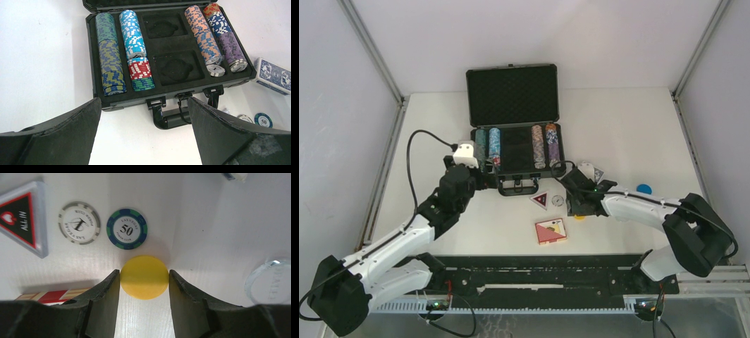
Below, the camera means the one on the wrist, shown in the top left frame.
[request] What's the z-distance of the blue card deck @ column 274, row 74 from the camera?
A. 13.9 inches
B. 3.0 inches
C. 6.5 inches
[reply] A.
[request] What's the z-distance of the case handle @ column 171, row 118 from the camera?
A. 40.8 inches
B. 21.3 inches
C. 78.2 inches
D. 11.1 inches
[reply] D.
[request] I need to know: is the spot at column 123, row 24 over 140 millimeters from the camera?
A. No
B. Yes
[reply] B.
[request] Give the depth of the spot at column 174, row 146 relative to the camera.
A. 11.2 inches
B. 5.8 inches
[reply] A.
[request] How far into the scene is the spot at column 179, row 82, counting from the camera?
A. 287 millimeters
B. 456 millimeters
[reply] A.
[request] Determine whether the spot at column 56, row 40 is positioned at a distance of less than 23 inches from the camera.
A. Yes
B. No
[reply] A.
